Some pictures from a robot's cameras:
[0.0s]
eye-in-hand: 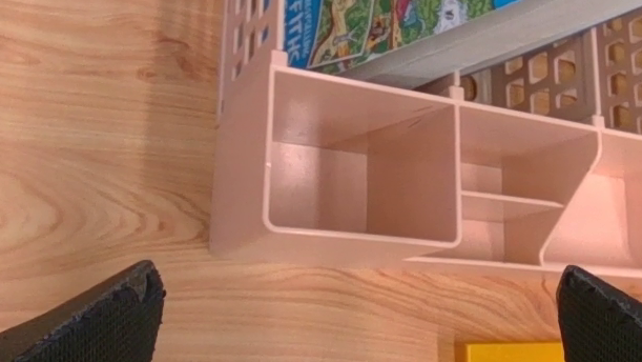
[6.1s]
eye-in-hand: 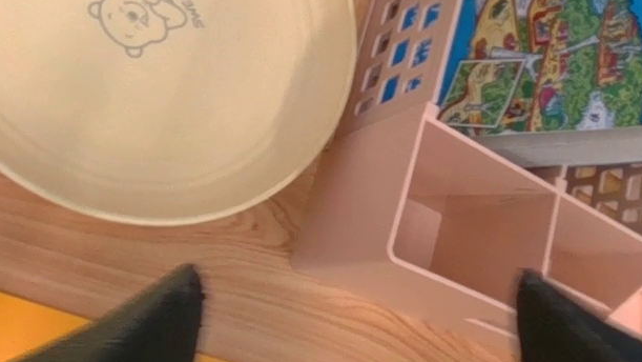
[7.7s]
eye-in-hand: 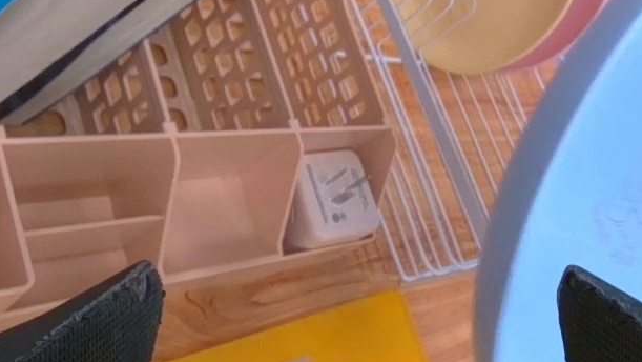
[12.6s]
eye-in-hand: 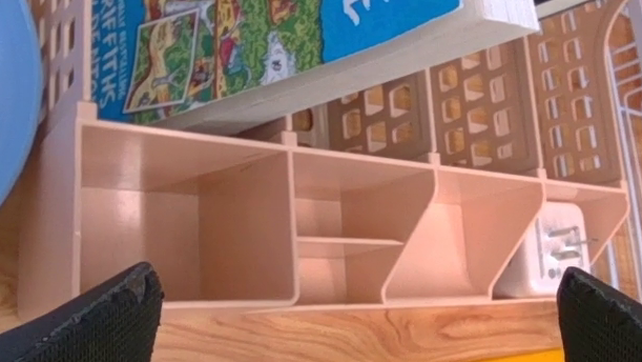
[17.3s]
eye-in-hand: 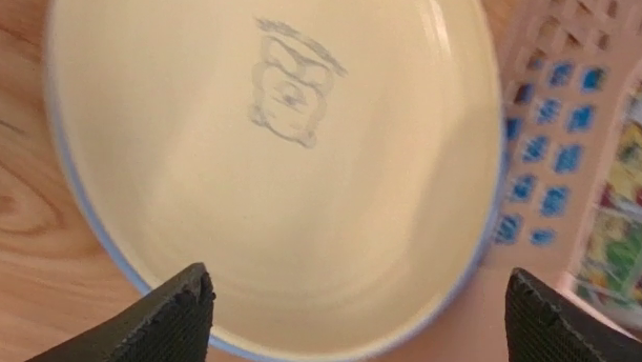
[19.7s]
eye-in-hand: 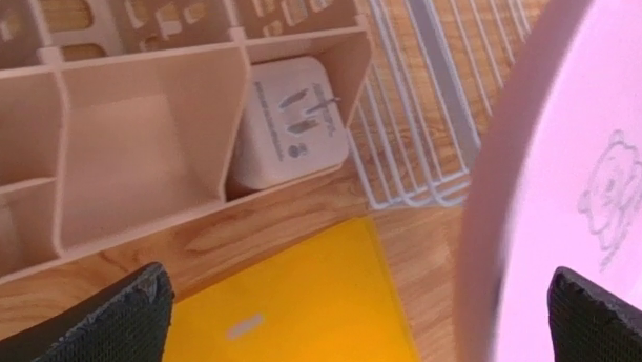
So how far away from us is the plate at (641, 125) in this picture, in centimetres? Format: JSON {"estimate_cm": 22.6}
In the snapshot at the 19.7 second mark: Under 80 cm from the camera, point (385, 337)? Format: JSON {"estimate": true}
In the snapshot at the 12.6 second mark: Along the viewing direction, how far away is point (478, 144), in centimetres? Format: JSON {"estimate_cm": 40.8}
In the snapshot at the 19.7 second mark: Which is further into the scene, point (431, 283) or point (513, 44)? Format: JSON {"estimate": "point (513, 44)"}
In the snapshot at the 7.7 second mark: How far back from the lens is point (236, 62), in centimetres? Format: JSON {"estimate_cm": 42.6}
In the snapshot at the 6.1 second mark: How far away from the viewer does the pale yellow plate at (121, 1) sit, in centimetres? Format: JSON {"estimate_cm": 31.9}
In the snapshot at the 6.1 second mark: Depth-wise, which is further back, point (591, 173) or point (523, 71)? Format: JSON {"estimate": "point (591, 173)"}
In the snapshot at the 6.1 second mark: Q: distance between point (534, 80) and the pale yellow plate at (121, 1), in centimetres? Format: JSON {"estimate_cm": 19.1}
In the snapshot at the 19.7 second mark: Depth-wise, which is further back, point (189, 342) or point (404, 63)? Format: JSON {"estimate": "point (404, 63)"}
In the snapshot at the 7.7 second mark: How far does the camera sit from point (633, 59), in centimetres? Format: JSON {"estimate_cm": 20.8}
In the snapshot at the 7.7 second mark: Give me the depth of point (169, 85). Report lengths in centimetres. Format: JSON {"estimate_cm": 45.8}
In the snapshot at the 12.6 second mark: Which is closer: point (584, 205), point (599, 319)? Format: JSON {"estimate": "point (599, 319)"}
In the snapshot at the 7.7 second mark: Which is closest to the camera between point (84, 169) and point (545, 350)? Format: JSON {"estimate": "point (545, 350)"}
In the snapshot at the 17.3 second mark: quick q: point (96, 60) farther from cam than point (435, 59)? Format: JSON {"estimate": false}
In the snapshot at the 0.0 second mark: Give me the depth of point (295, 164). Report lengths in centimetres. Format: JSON {"estimate_cm": 35.1}
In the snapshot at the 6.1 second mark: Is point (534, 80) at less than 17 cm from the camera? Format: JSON {"estimate": false}
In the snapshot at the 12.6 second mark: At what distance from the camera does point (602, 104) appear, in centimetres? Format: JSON {"estimate_cm": 43.0}
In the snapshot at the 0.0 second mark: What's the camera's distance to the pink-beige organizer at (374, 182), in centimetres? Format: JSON {"estimate_cm": 35.6}
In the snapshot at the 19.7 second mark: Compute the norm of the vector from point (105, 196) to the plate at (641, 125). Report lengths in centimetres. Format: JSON {"estimate_cm": 21.7}
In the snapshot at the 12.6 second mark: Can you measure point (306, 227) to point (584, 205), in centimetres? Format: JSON {"estimate_cm": 18.5}
